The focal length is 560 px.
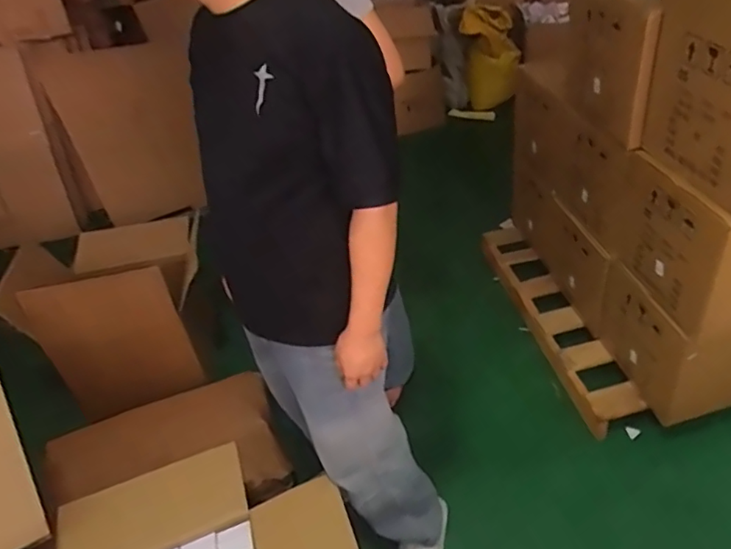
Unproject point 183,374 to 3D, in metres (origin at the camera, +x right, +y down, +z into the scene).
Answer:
(-0.568, 0.319, 1.954)

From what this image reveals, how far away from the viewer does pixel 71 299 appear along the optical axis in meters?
1.747

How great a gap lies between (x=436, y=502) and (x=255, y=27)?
118.2 centimetres

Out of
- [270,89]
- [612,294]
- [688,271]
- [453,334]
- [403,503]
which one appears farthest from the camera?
[453,334]

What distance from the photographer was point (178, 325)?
185.2 cm

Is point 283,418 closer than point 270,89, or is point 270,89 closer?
point 270,89

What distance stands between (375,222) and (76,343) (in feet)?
4.176

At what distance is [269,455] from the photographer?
1.752 m

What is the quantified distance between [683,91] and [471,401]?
3.900ft

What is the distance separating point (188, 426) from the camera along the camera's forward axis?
183.3 centimetres

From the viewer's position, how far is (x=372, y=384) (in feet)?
3.967

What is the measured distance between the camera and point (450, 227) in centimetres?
238.5

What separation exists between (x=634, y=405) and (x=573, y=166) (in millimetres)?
798

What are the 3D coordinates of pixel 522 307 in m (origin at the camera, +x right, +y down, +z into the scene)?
(0.613, 0.127, 2.125)

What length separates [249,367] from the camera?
2070mm

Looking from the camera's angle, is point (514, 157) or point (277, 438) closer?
point (277, 438)

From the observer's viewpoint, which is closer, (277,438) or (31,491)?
(31,491)

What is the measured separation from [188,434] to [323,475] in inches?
24.58

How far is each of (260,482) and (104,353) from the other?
24.60 inches

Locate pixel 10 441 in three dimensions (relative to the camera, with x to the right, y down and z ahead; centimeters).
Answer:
(-77.1, 36.7, 142.0)

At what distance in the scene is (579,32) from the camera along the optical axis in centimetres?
149.6

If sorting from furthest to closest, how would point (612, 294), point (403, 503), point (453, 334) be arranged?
point (453, 334), point (612, 294), point (403, 503)

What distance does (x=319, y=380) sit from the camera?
1184mm
